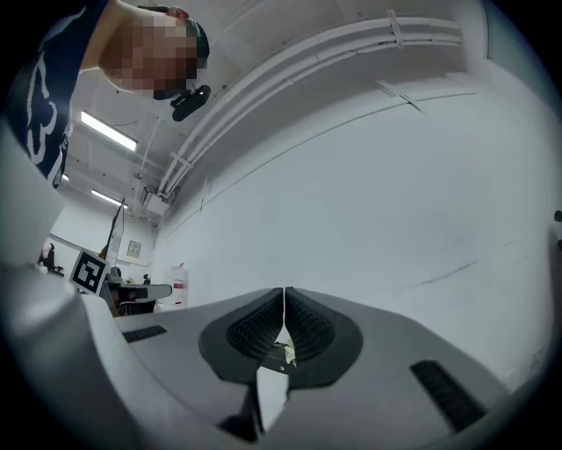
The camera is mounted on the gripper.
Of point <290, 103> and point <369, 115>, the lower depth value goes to point <369, 115>.
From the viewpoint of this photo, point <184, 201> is 236 centimeters away.
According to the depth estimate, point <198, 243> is 141 centimeters from the camera.
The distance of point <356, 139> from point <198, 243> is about 182 centimeters.
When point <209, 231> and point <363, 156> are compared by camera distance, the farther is point <209, 231>.
